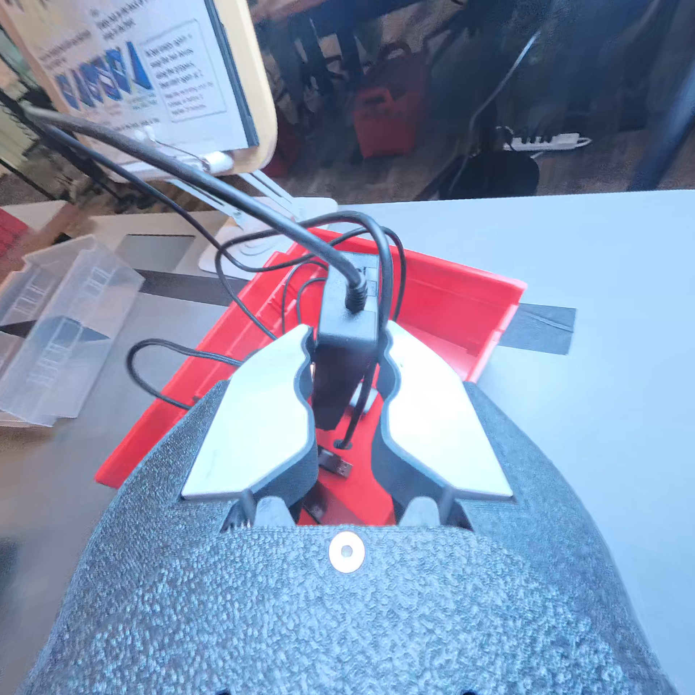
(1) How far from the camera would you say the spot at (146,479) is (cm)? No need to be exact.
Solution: about 6 centimetres
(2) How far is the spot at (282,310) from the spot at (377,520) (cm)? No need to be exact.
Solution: about 21 centimetres
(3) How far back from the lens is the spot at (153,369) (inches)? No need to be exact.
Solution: about 17 inches
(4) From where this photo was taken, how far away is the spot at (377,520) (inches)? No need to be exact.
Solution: about 9 inches
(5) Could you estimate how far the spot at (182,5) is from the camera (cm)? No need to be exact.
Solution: about 21 centimetres
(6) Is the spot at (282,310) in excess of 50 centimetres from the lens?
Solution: no
